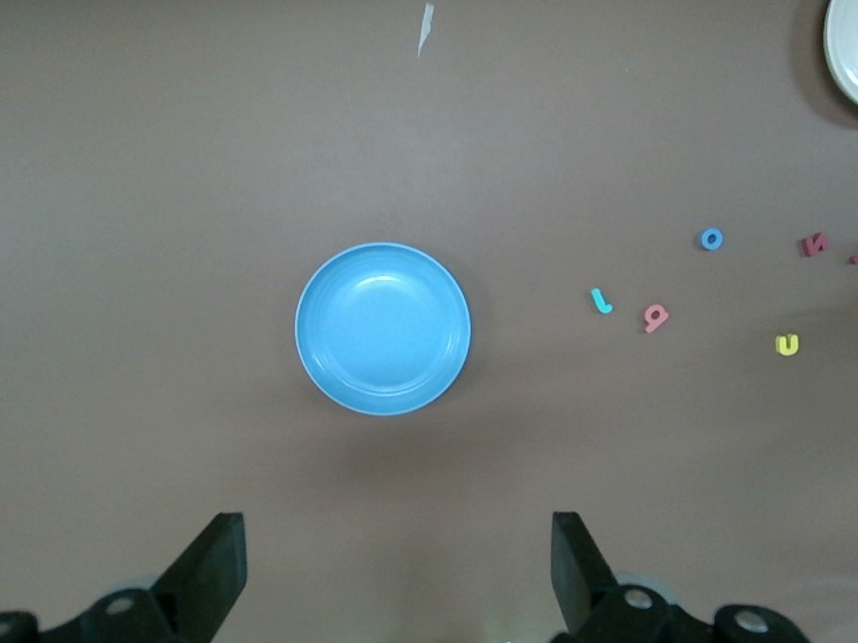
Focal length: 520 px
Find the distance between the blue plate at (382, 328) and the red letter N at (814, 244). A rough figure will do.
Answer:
52 centimeters
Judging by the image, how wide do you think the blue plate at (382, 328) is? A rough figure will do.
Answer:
20 centimeters
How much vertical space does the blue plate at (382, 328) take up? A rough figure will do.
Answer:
2 centimeters
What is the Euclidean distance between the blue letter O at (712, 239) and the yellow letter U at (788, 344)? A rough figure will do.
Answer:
17 centimeters
